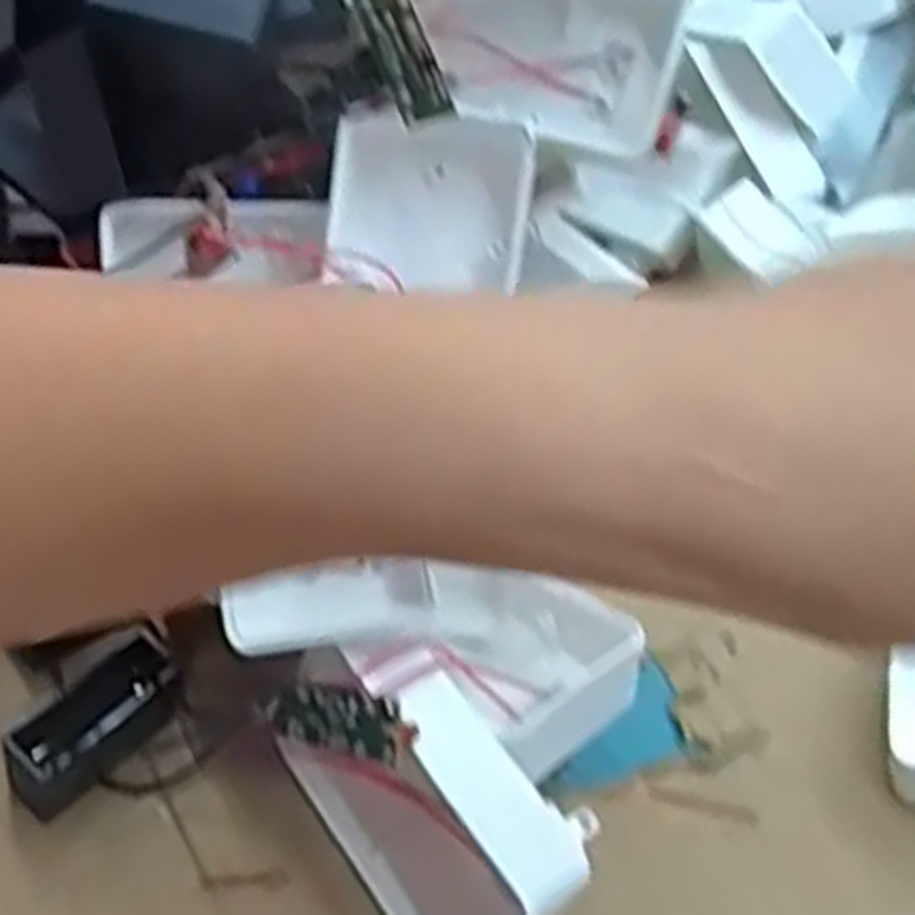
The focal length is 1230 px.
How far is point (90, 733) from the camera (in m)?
0.33
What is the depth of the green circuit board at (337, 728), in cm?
30.5
